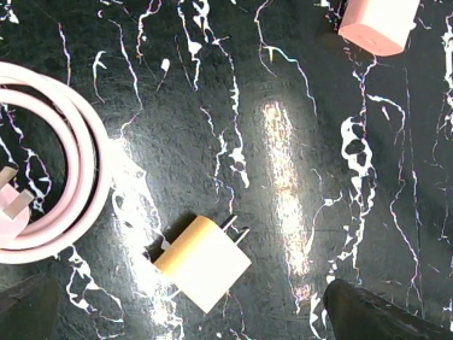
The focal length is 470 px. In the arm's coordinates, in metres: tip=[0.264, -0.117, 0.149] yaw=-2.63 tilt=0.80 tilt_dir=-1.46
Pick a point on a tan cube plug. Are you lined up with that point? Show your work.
Tan cube plug: at (205, 261)
Going straight down, the gripper lands at: (106, 230)
Error right in the image ≈ 0.052 m
Error up in the image ≈ -0.017 m
Image right, in the arm's axes = (cos(yaw), sin(yaw)) = (cos(-2.63), sin(-2.63)) = (-0.872, -0.490)
Image up, in the arm's axes = (-sin(yaw), cos(yaw)) = (0.490, -0.872)
Move = error right · image right + error up · image up = 0.052 · (-0.872, -0.490) + (-0.017) · (0.490, -0.872) = (-0.054, -0.011) m
New position = tip + move = (0.264, -0.117) + (-0.054, -0.011) = (0.210, -0.128) m
Length of the move = √((-0.054)² + (-0.011)²) = 0.055 m
Lined up (within 0.02 m)? 0.055 ≥ 0.02, so no
